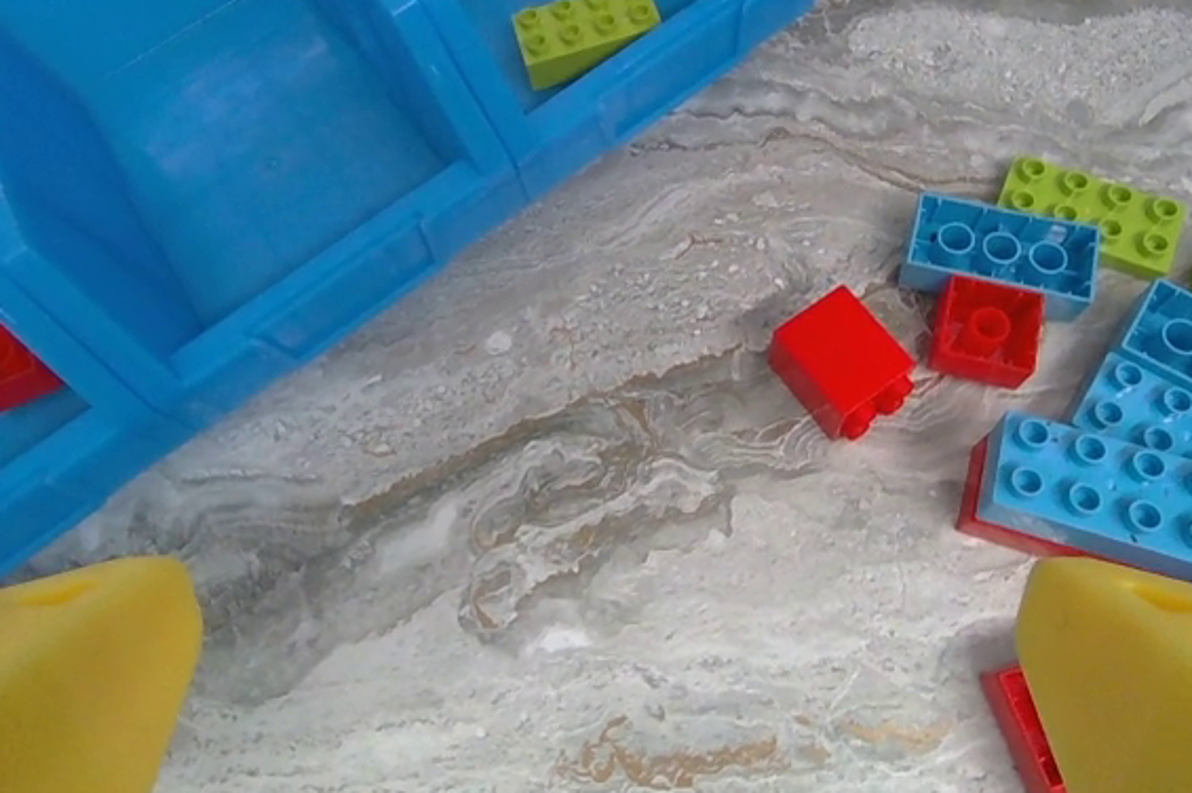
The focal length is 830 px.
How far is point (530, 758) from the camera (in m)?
0.27
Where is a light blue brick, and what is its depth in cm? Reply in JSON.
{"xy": [958, 239], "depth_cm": 31.2}
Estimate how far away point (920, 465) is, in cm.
29.5
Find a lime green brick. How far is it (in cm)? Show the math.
Location: (570, 34)
Edge pixels: (521, 53), (655, 9)
Span in pixels = √((655 − 521)² + (53 − 9)²) = 141 px
True span ≈ 6.3 cm
Distance from the camera = focal length × true span / span in pixels = 830 × 6.3 / 141 = 37.1 cm
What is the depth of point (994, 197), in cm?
33.6
